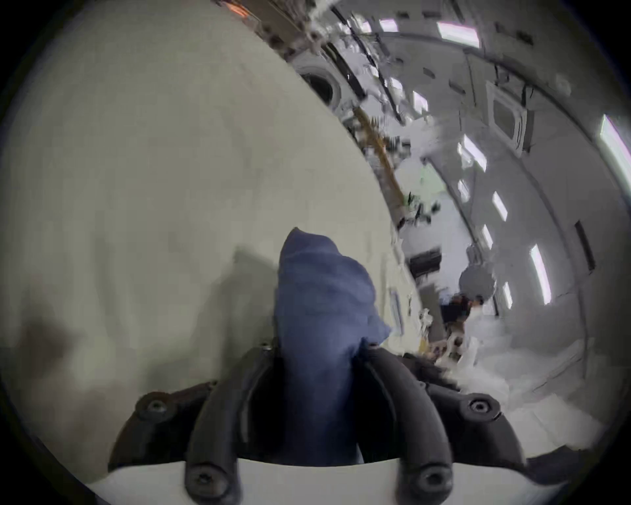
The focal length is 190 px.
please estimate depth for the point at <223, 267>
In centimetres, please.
About 10.8 cm.

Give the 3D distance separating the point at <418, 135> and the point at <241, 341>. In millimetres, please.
I'd say 7558 mm.

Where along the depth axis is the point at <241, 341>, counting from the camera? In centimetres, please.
It's roughly 10.0 cm from the lens.

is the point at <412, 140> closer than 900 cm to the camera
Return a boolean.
True

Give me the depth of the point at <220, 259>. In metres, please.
Somewhere near 0.107 m.

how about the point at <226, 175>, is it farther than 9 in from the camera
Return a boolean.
False

